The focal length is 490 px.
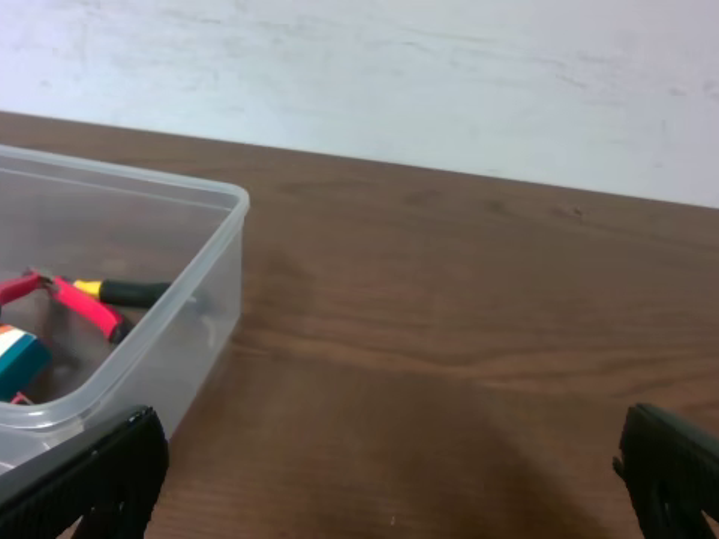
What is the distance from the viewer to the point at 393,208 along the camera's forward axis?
0.51 metres

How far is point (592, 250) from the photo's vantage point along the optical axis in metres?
0.47

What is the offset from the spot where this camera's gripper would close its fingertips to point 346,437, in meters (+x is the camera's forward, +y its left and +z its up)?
(0.188, 0.012, -0.063)

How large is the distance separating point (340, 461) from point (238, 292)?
0.14 m

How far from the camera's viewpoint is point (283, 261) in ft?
1.38

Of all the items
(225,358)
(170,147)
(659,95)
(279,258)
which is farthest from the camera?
(170,147)

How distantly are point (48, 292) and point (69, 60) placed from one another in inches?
15.40

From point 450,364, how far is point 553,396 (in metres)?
0.07

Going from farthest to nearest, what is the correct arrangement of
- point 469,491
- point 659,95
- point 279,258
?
point 659,95 > point 279,258 > point 469,491

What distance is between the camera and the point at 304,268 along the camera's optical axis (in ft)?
1.36

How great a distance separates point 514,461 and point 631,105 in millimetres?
436

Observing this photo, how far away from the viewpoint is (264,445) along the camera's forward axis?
0.905 ft

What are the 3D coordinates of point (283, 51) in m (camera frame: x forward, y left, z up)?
(0.546, 0.084, 0.244)

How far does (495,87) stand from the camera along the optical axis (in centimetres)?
53.2

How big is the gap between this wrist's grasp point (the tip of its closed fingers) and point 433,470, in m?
0.20

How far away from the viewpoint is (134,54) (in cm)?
57.5

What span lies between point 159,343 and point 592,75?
0.51m

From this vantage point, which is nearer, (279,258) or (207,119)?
(279,258)

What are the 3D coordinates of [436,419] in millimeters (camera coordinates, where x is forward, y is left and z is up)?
(298, -48, -93)

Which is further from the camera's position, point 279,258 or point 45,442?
point 279,258

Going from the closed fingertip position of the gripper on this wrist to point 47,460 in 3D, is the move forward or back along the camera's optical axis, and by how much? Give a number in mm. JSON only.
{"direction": "back", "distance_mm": 23}

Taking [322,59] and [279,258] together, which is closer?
[279,258]

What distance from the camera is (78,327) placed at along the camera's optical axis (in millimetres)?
339

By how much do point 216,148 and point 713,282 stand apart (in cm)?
55.8

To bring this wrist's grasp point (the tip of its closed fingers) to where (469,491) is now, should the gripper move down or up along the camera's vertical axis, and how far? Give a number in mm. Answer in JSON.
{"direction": "down", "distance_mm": 86}

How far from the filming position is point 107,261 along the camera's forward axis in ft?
1.24

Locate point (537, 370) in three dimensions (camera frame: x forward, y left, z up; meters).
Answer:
(0.337, -0.126, -0.071)
